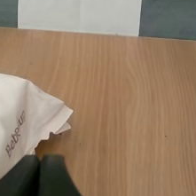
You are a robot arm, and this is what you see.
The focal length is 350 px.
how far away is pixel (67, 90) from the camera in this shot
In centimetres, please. 34.1
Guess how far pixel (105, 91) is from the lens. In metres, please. 0.343
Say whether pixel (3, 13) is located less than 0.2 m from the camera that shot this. No
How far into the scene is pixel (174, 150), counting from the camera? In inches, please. 11.3
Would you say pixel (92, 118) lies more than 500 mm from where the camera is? No
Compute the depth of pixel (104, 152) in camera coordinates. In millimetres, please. 281
